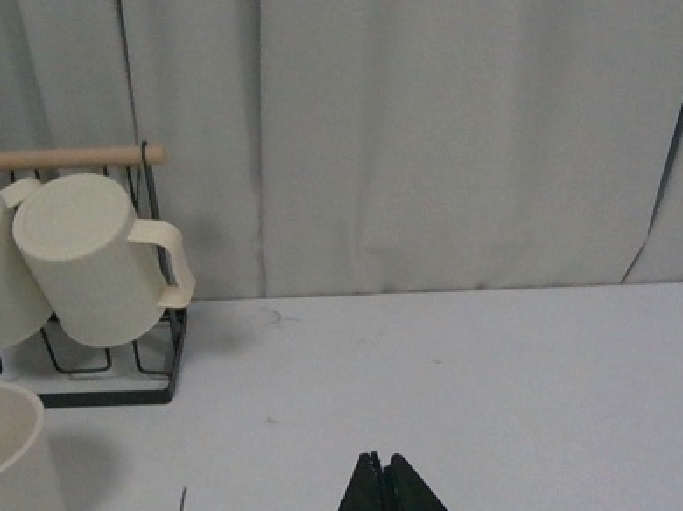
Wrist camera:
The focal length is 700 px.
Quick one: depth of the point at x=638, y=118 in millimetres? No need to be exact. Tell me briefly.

564 millimetres from the camera.

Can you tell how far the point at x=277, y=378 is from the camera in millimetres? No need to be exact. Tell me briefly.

Close to 541 millimetres.

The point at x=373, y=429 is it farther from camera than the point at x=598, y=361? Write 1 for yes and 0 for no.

0

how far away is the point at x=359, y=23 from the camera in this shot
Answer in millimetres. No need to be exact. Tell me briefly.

Somewhere near 505 millimetres.

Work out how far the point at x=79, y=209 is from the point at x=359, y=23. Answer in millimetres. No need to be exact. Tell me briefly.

Around 233 millimetres.

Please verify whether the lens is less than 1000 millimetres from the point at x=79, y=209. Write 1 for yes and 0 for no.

1

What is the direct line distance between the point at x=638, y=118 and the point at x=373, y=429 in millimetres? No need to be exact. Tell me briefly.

Straight line: 318 millimetres.

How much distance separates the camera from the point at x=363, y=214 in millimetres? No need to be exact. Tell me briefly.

600 millimetres, roughly.

